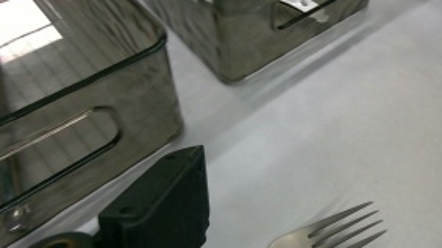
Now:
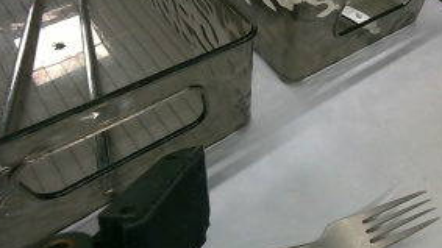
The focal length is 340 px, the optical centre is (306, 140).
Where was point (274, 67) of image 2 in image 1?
[210, 66]
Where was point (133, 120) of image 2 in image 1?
[47, 138]
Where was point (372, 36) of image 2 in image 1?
[319, 25]
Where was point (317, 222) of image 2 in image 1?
[260, 239]
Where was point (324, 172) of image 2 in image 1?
[267, 183]
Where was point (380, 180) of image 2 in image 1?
[328, 187]
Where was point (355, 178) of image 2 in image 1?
[301, 187]
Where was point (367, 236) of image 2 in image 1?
out of view
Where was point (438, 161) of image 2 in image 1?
[389, 161]
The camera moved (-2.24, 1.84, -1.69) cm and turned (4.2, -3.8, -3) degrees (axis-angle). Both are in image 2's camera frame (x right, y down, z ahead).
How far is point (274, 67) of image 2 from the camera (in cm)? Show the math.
In image 1: (210, 66)
Lens distortion: small
With the camera's turn undone = (210, 66) rotated by (-4.2, 3.8, 3) degrees = (238, 89)
Disparity in x = 238 - 274 = -36 px
Pixels from centre = 238 - 306 = -68 px
Depth = (focal length · move right - pixels from centre · move ahead) / disparity = (340 · (-2.24) - (-68) · (-1.69)) / (-36) = (-761.6 - 114.92) / (-36) = -876.52 / (-36) = 24.3 cm
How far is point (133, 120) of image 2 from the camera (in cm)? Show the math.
In image 1: (47, 138)
Lens distortion: small
With the camera's turn undone = (47, 138) rotated by (-4.2, 3.8, 3) degrees = (81, 150)
Disparity in x = 81 - 133 = -52 px
Pixels from centre = 81 - 306 = -225 px
Depth = (focal length · move right - pixels from centre · move ahead) / disparity = (340 · (-2.24) - (-225) · (-1.69)) / (-52) = (-761.6 - 380.25) / (-52) = -1141.85 / (-52) = 22.0 cm
